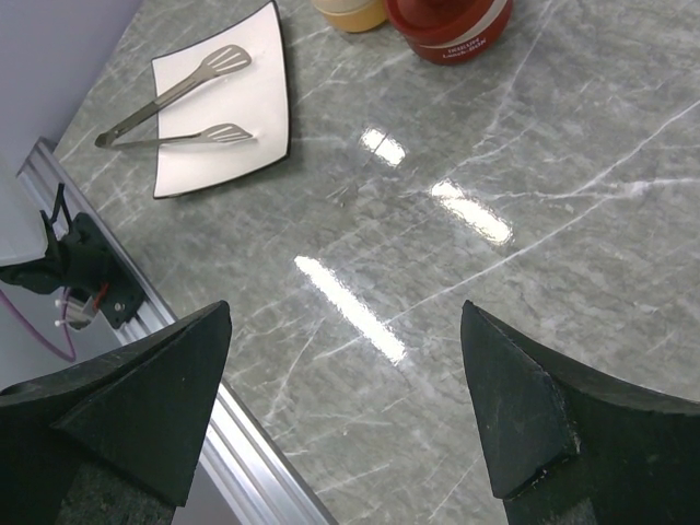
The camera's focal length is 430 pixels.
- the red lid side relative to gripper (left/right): Right.
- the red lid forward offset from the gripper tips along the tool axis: 34.2 cm.
